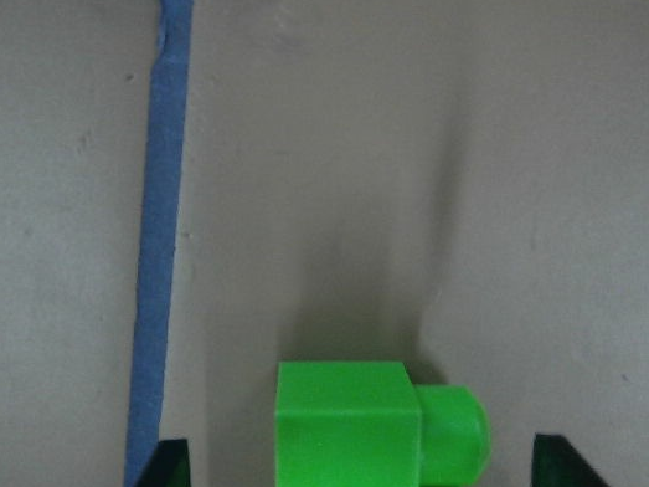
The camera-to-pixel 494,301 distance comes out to 174 millimetres.
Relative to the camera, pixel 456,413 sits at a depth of 155 millimetres.
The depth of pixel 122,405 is 178 millimetres.
